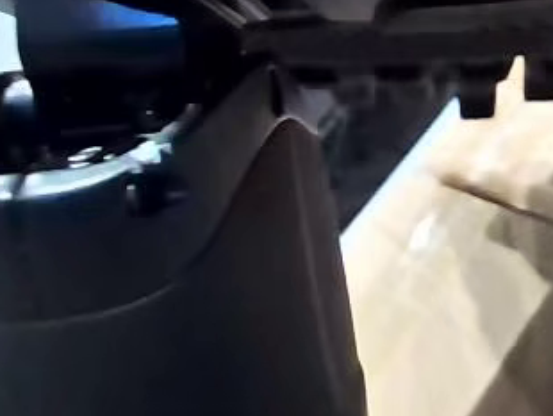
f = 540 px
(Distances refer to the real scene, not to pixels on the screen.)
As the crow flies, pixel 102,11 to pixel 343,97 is 3 centimetres.
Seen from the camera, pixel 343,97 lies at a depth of 8 centimetres.
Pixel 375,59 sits 7 centimetres from the camera.
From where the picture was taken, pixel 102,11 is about 7 centimetres away.
